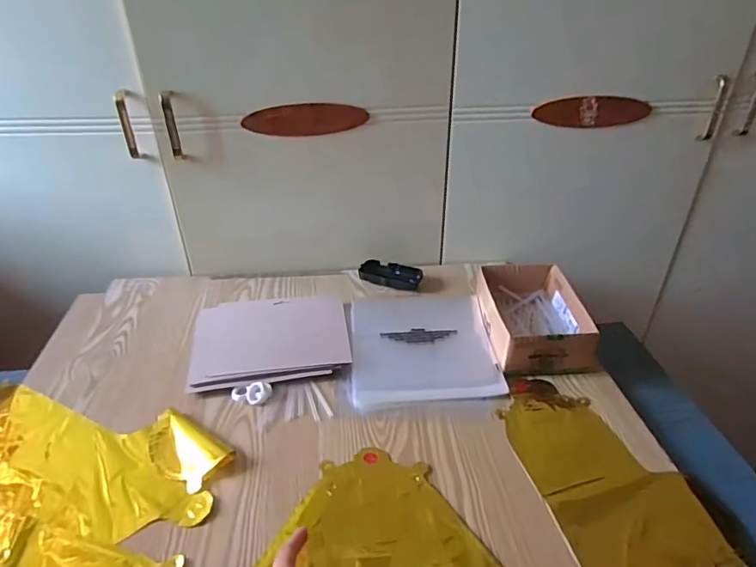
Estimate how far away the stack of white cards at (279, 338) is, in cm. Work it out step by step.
Endpoints: (190, 352), (348, 330)
Real size ≈ 23.5 cm
Size in pixels = √((348 - 190)² + (352 - 330)²) = 160 px
Focal length ≈ 500 px
Distance from the camera = focal length × real size / size in pixels = 500 × 23.5 / 160 = 73.4 cm
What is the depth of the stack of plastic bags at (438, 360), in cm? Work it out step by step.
Endpoints: (351, 382), (506, 382)
Real size ≈ 23.1 cm
Size in pixels = 506 - 351 = 155 px
Distance from the camera = focal length × real size / size in pixels = 500 × 23.1 / 155 = 74.5 cm
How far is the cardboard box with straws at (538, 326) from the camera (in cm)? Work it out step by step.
Endpoints: (485, 325), (596, 326)
Real size ≈ 16.3 cm
Size in pixels = √((596 - 485)² + (326 - 325)²) = 111 px
Distance from the camera = focal length × real size / size in pixels = 500 × 16.3 / 111 = 73.4 cm
